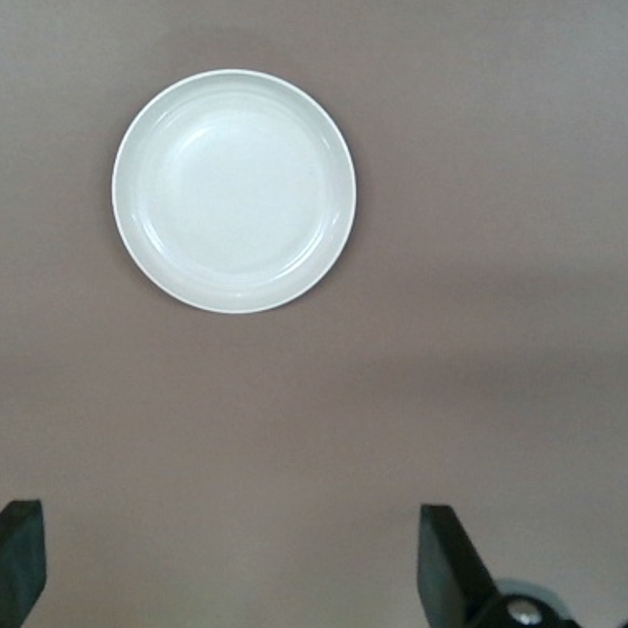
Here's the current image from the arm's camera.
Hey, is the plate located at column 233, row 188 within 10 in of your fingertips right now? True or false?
False
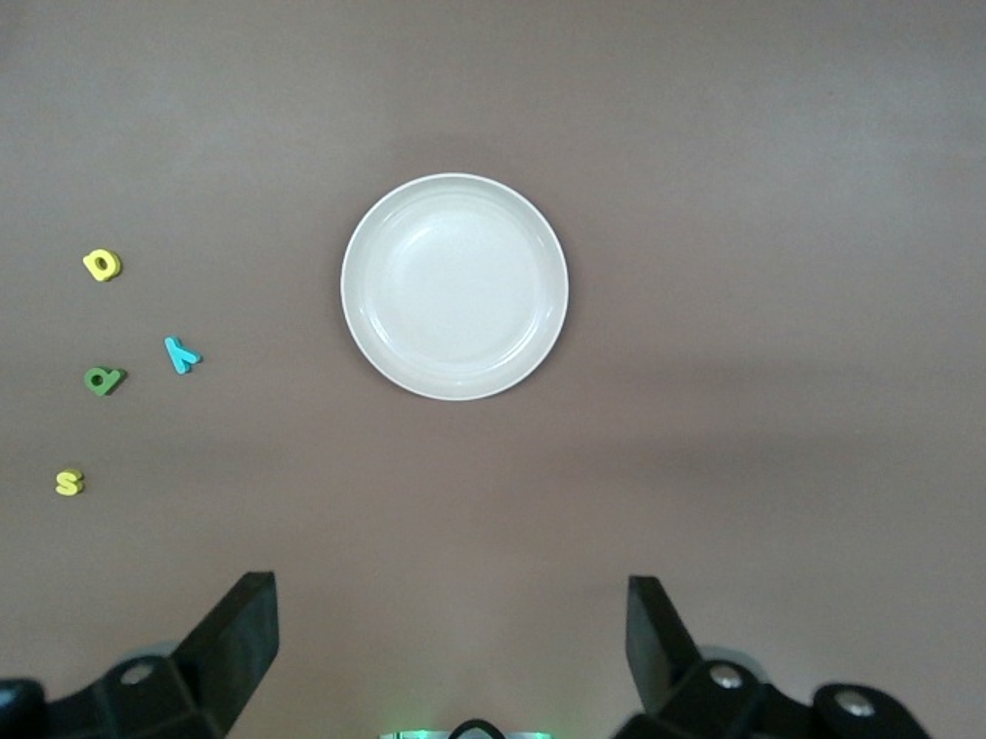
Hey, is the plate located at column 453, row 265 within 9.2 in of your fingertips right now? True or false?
False
